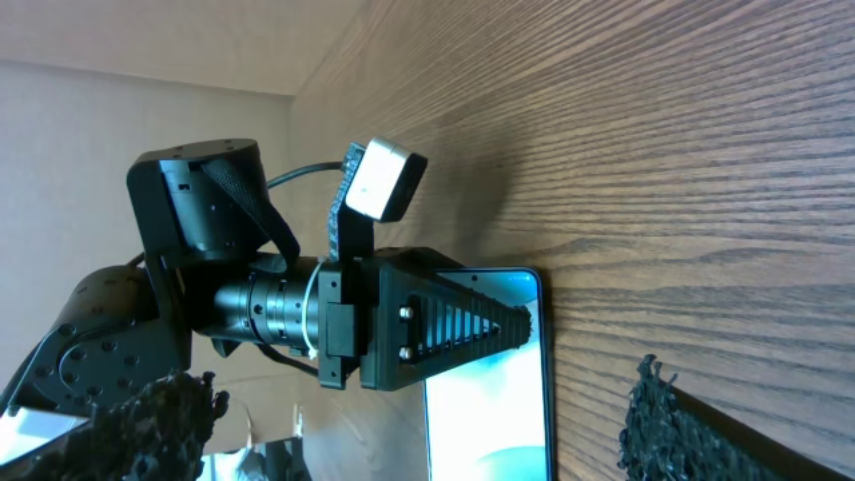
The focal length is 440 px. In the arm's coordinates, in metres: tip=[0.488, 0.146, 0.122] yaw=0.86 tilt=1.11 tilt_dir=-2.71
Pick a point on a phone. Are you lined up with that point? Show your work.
Phone: pixel (488, 398)
Spot straight below the gripper: (740, 328)
Error right in the image ≈ -0.146 m
Error up in the image ≈ -0.081 m
Image right, in the arm's axes = (cos(yaw), sin(yaw)) = (cos(0.86), sin(0.86)) = (0.652, 0.758)
Image up, in the arm's axes = (-sin(yaw), cos(yaw)) = (-0.758, 0.652)
Move = error right × image right + error up × image up = -0.146 × (0.652, 0.758) + (-0.081) × (-0.758, 0.652) = (-0.034, -0.163) m
Goal = tip + move = (0.488, 0.146) + (-0.034, -0.163) = (0.454, -0.017) m
Length of the move = √((-0.034)² + (-0.163)²) = 0.167 m
Lined up (within 0.02 m)? 0.167 ≥ 0.02, so no
